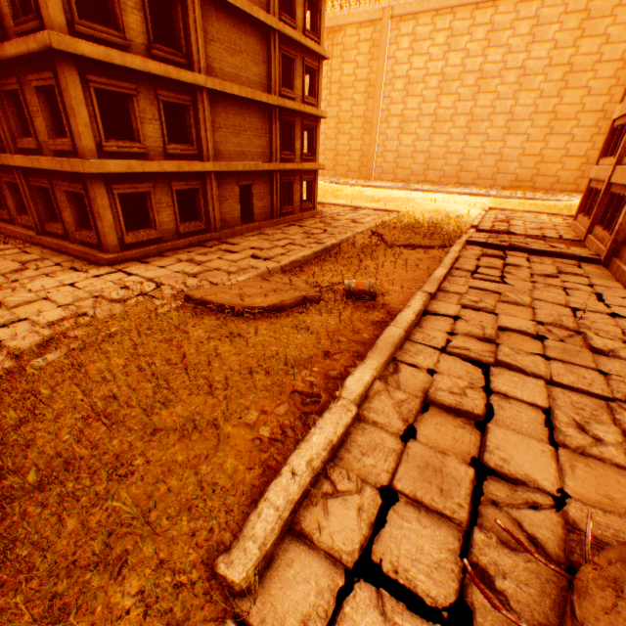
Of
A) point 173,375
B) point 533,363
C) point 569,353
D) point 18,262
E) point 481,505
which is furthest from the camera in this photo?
point 18,262

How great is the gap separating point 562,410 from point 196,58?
16012 mm

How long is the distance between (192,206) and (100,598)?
15563 millimetres

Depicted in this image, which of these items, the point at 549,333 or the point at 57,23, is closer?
the point at 549,333

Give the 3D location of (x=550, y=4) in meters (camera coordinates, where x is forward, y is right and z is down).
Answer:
(29.98, 22.72, -29.56)

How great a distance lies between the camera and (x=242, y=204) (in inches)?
794

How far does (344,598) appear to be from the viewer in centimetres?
261

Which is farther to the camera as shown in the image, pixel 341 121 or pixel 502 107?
pixel 341 121

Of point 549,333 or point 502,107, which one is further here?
point 502,107

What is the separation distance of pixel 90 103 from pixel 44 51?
4.61 ft

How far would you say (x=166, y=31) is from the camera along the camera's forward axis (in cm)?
1259

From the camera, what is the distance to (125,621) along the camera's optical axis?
7.93 ft

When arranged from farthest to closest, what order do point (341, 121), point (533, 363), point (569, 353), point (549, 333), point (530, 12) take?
1. point (341, 121)
2. point (530, 12)
3. point (549, 333)
4. point (569, 353)
5. point (533, 363)

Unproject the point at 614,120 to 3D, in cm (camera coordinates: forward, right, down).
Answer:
(1714, 1652, -1053)

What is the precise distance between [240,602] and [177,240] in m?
13.5

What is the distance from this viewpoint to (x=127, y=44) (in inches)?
402

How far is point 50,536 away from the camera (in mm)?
3064

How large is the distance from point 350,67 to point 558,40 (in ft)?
72.7

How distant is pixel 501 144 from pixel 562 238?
25893 millimetres

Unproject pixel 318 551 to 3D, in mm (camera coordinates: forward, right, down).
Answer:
(2916, 50, 2219)

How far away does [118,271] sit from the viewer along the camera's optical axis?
10.9 m

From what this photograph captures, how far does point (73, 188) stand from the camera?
11078 millimetres

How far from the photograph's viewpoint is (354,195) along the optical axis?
31.0 meters
